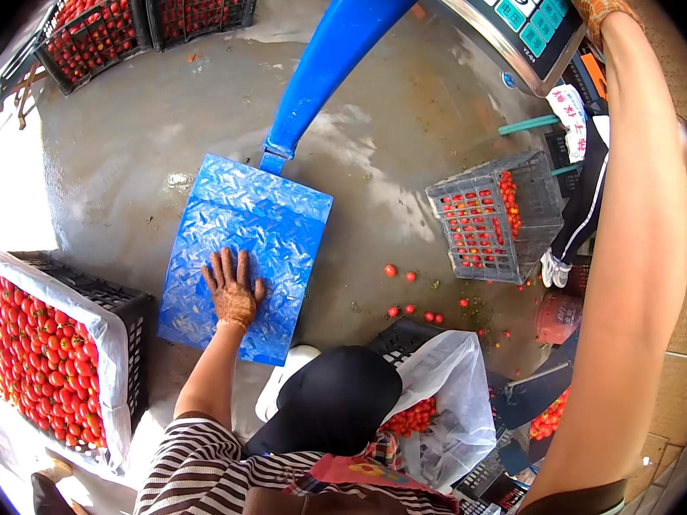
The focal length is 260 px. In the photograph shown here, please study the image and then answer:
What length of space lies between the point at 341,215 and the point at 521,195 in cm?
81.0

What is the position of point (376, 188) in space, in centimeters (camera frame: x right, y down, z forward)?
(9.6, -20.0, 73.9)

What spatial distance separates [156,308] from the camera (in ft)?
1.638

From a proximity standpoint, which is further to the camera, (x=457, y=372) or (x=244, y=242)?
(x=457, y=372)

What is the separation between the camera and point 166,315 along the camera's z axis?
0.439 m

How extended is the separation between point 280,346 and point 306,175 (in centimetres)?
42.7

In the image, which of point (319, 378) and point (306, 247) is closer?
point (319, 378)

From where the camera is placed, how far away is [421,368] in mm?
522

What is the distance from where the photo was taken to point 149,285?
504 millimetres

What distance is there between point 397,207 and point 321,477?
2.322 feet

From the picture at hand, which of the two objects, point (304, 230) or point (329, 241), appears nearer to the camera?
point (304, 230)

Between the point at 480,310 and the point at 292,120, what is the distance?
93.2 cm

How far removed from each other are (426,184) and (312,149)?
15.20 inches

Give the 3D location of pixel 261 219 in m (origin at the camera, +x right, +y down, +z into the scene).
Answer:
(-0.165, -0.077, 0.514)

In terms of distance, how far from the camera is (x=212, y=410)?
275mm

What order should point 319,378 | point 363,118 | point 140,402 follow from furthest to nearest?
point 363,118, point 140,402, point 319,378

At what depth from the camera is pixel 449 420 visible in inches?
28.21

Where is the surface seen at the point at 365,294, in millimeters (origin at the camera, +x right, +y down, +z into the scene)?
(60, 103, 725)

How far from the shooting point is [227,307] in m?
0.457

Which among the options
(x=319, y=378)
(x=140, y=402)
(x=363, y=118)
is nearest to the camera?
(x=319, y=378)

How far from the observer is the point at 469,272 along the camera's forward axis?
80.2cm

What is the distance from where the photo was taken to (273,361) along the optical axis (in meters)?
0.533

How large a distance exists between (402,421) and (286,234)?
0.703m
